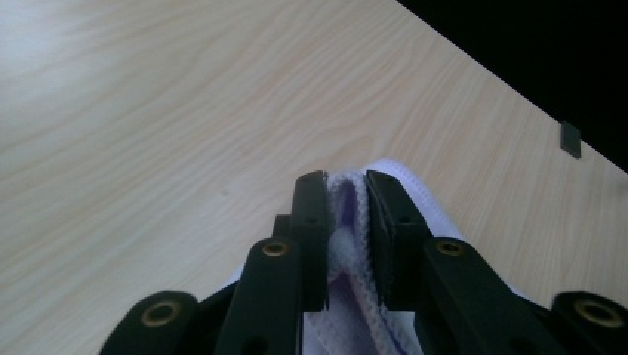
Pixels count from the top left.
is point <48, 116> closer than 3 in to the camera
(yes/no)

no

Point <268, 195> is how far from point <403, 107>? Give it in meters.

about 0.144 m

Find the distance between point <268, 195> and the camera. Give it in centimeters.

about 18.5 cm

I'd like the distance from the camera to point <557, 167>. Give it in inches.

about 11.5 in

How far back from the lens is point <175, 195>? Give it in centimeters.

about 16.8 cm

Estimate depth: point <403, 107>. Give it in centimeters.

about 26.4 cm

